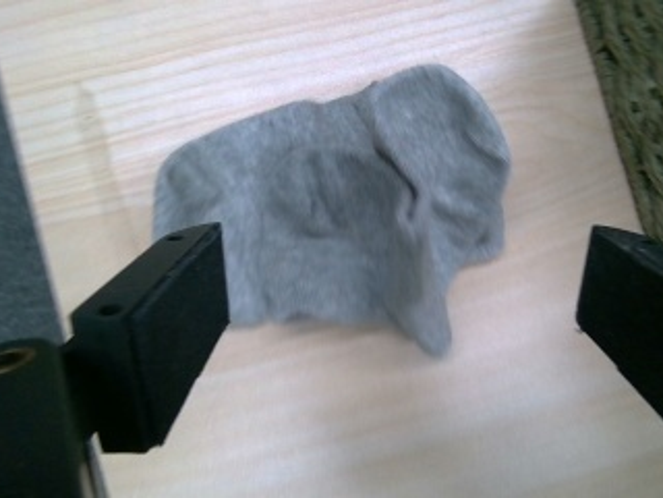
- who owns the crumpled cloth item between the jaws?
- can't tell from the photo
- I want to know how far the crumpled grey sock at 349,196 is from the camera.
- 0.182 metres
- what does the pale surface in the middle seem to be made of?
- wood or wood-look laminate
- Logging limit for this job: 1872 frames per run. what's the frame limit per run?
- The limit is 1872 frames per run.
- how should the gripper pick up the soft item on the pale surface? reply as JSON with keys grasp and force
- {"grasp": "pinch a raised fold", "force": "light"}
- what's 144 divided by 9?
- 16
